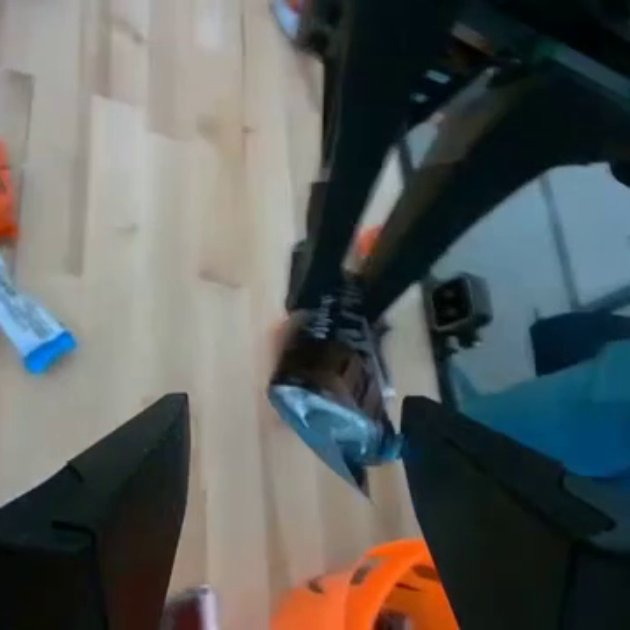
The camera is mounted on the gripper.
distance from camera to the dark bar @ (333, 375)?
10.8 cm.
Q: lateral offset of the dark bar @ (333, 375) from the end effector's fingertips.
0.6 cm right.
